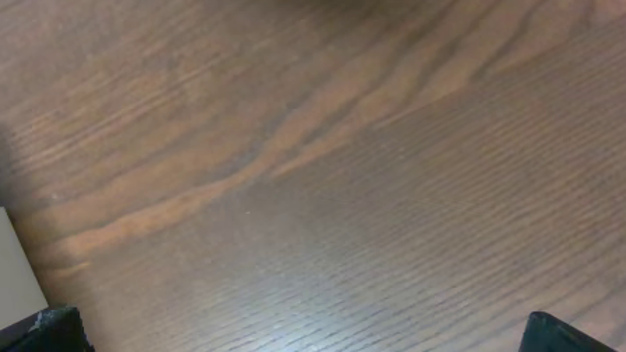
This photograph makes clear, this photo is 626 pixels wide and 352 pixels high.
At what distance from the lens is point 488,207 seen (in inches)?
11.25

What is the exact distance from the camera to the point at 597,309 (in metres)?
0.278

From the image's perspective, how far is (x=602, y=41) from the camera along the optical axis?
0.924 feet

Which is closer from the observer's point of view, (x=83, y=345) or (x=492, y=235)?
(x=83, y=345)

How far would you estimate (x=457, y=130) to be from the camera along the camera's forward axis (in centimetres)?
28.9

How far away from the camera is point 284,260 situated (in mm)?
297

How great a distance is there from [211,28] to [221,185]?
10.6 centimetres

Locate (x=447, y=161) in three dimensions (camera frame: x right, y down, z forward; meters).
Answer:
(0.085, -0.009, 0.289)

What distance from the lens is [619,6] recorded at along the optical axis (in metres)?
0.281

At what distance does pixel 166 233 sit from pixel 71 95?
12.1 cm

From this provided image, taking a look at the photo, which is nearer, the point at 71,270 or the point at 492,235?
the point at 492,235

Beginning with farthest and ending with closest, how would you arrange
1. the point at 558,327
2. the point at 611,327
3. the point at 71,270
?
the point at 71,270 → the point at 611,327 → the point at 558,327

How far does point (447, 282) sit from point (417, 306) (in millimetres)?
24

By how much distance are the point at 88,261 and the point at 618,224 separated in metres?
0.345

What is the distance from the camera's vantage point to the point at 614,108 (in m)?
0.280

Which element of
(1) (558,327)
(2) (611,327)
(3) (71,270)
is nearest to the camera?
(1) (558,327)

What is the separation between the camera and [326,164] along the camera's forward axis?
0.296 meters

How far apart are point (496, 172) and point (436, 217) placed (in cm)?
4.6

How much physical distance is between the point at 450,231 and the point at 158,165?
0.648ft

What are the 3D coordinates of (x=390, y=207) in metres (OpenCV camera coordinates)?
(0.049, 0.020, 0.292)

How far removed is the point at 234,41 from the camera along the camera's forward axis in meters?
0.304

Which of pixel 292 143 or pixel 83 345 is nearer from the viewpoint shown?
pixel 83 345

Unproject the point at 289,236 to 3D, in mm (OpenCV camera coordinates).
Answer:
(-15, 40, 297)
